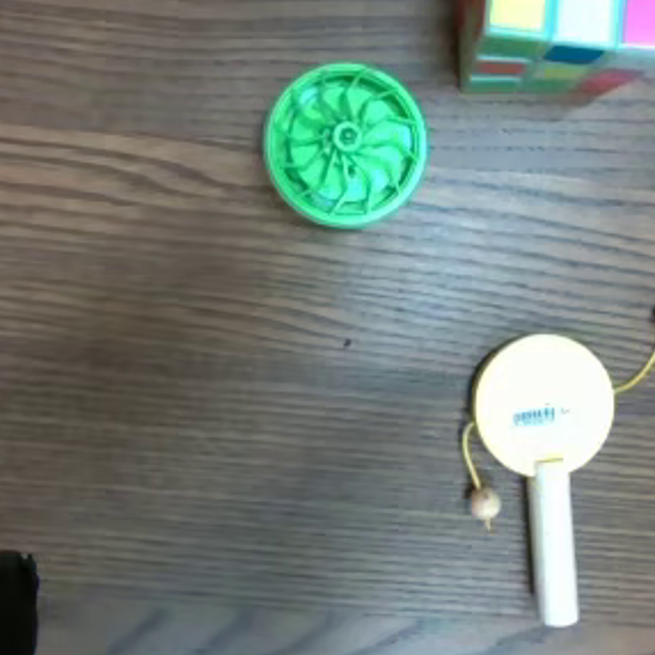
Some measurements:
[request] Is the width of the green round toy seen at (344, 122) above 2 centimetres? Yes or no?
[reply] yes
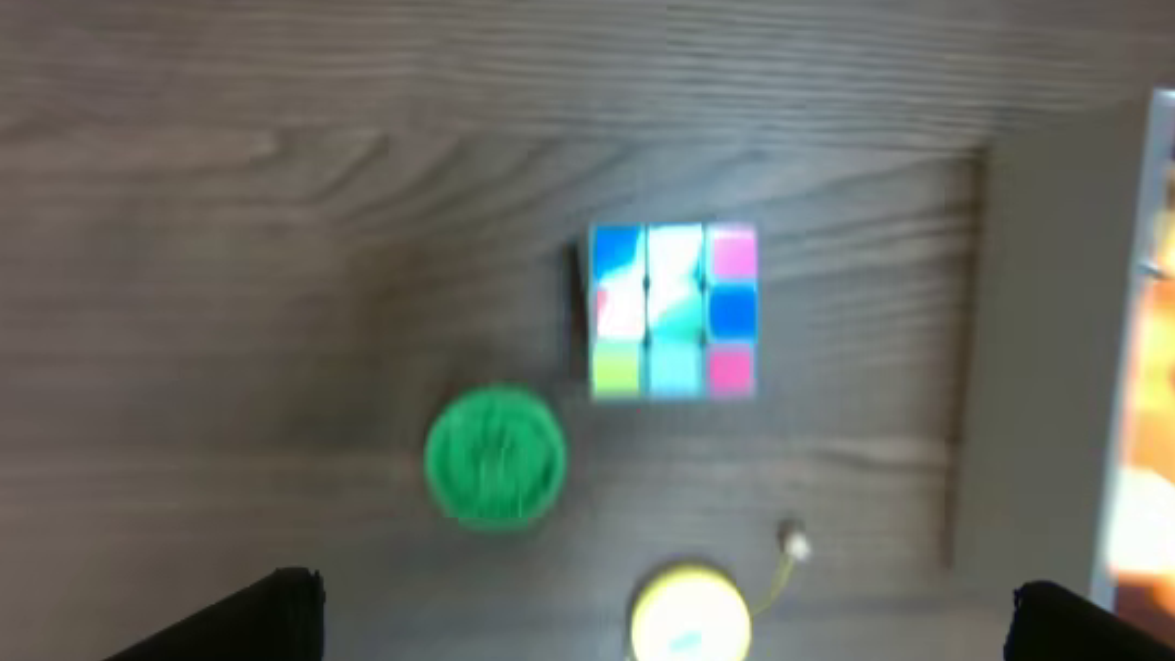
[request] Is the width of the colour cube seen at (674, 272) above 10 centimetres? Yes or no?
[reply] no
